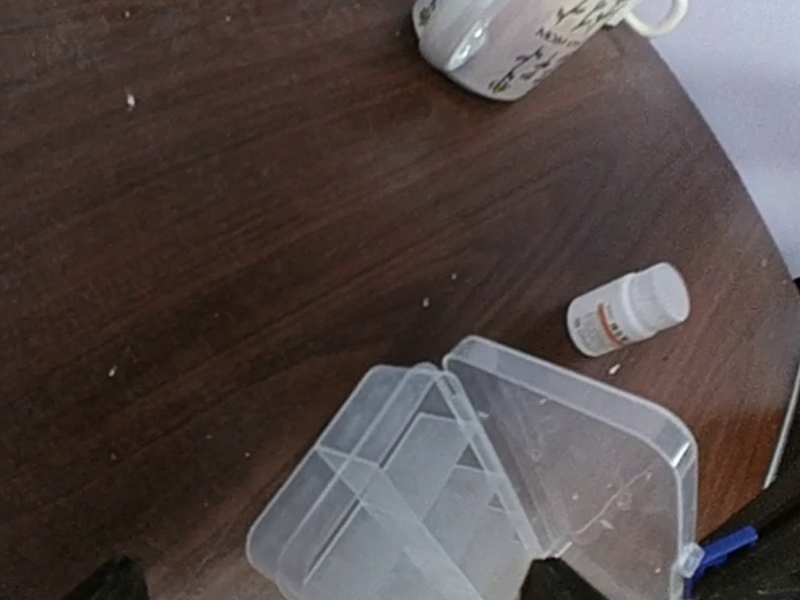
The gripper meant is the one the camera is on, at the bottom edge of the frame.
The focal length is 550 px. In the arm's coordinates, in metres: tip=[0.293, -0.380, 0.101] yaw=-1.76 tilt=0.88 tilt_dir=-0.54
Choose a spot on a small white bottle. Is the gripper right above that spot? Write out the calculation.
Small white bottle: at (632, 308)
Spot straight below the gripper: (234, 558)
Gap right in the image: about 0.167 m
Gap up in the image: about 0.102 m
Image right, in the arm's axes = (cos(yaw), sin(yaw)) = (cos(-1.76), sin(-1.76)) = (-0.188, -0.982)
Image up, in the arm's axes = (-sin(yaw), cos(yaw)) = (0.982, -0.188)
Move = gap right * image right + gap up * image up = 0.167 * (-0.188, -0.982) + 0.102 * (0.982, -0.188) = (0.069, -0.183) m
Target = tip + move = (0.293, -0.380) + (0.069, -0.183) = (0.362, -0.563) m
Length of the move = sqrt(0.069^2 + (-0.183)^2) = 0.196 m
Lined up (within 0.02 m)? 0.196 >= 0.02, so no
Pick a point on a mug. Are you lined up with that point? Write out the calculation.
Mug: at (534, 18)
Spot straight below the gripper: (234, 558)
Gap right in the image: about 0.108 m
Gap up in the image: about 0.232 m
Image right, in the arm's axes = (cos(yaw), sin(yaw)) = (cos(-1.76), sin(-1.76)) = (-0.188, -0.982)
Image up, in the arm's axes = (-sin(yaw), cos(yaw)) = (0.982, -0.188)
Move = gap right * image right + gap up * image up = 0.108 * (-0.188, -0.982) + 0.232 * (0.982, -0.188) = (0.208, -0.150) m
Target = tip + move = (0.293, -0.380) + (0.208, -0.150) = (0.501, -0.530) m
Length of the move = sqrt(0.208^2 + (-0.150)^2) = 0.256 m
Lined up (within 0.02 m)? 0.256 >= 0.02, so no
